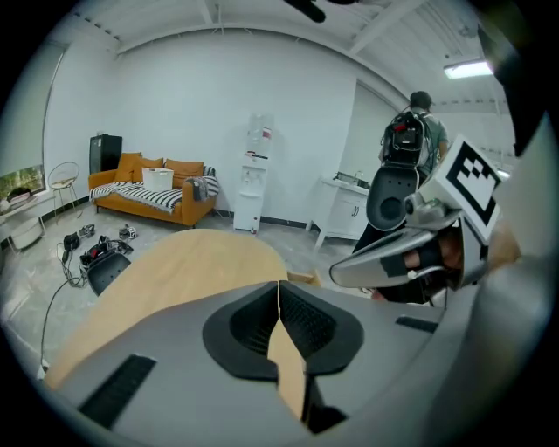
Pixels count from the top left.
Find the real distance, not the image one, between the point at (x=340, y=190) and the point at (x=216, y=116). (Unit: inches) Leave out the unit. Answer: 64.8
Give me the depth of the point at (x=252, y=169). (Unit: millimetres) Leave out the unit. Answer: 1267
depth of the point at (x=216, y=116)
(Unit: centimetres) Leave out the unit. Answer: 122.2
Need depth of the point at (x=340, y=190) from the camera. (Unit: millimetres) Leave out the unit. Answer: 1291
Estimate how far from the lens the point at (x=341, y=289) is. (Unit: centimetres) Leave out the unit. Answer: 95.0
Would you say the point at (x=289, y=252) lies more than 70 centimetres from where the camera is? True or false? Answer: True
